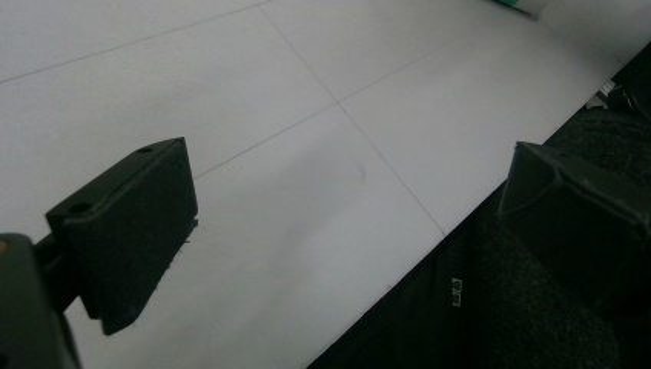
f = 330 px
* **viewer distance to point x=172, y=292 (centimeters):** 14.7
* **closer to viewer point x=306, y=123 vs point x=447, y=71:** point x=306, y=123
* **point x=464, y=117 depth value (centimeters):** 24.1
